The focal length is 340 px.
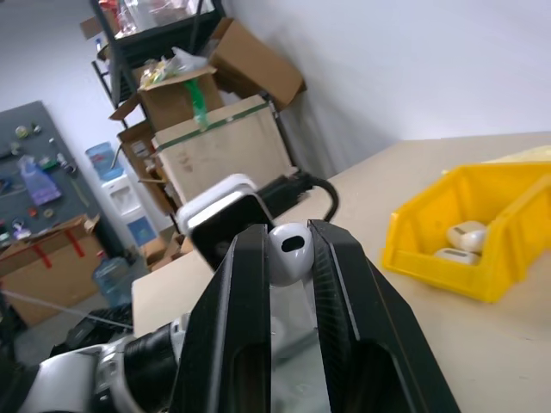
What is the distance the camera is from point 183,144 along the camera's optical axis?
40.31 inches

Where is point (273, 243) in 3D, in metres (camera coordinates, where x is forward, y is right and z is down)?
(0.097, 0.001, 0.011)

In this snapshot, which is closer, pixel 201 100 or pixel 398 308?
pixel 398 308

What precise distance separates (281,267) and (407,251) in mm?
308

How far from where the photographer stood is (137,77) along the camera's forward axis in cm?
119.5

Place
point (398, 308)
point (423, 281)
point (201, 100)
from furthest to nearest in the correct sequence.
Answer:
point (201, 100) → point (423, 281) → point (398, 308)

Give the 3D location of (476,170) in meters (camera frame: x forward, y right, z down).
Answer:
(0.427, 0.260, -0.044)

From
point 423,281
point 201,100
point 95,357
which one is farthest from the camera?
point 201,100

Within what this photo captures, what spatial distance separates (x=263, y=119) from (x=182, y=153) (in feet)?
0.936

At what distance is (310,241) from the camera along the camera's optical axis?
0.097m

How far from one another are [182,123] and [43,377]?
0.861 metres

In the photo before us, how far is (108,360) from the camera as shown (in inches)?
9.87

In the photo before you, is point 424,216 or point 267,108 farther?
point 267,108

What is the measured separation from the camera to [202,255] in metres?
0.175

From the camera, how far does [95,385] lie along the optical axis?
0.241 m

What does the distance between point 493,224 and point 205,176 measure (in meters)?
0.891

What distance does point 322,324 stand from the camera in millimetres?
78

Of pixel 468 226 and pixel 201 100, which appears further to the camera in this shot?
pixel 201 100

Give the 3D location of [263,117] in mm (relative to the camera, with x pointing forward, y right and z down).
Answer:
(1108, -24, -288)

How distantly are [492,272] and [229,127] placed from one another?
0.899 meters

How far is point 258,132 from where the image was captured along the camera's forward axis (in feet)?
3.647

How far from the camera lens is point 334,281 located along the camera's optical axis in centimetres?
7.1

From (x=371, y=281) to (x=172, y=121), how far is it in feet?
3.449
